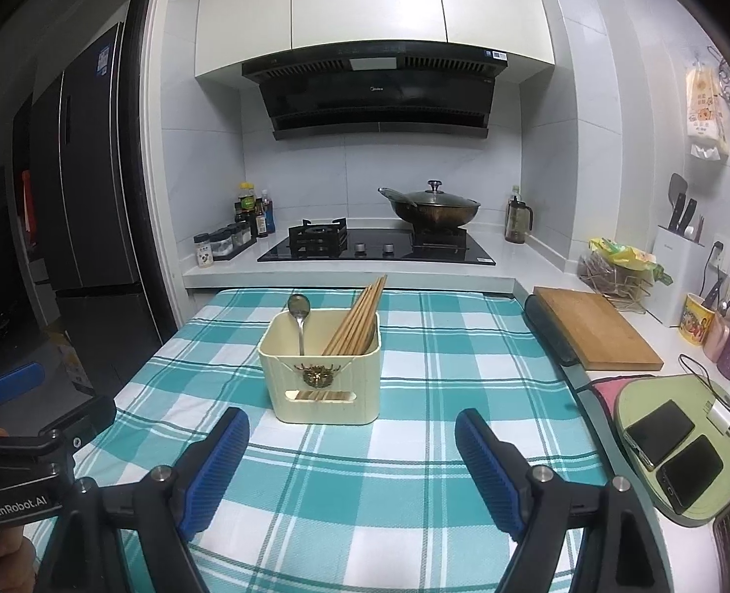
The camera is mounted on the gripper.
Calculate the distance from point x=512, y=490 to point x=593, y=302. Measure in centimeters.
~72.7 cm
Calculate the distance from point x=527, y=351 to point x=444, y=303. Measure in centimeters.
~25.2 cm
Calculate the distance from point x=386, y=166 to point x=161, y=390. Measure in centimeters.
~116.7 cm
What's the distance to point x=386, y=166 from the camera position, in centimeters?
~123.3 cm
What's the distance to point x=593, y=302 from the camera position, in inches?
~23.1 in
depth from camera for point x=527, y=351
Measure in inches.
~22.0 in
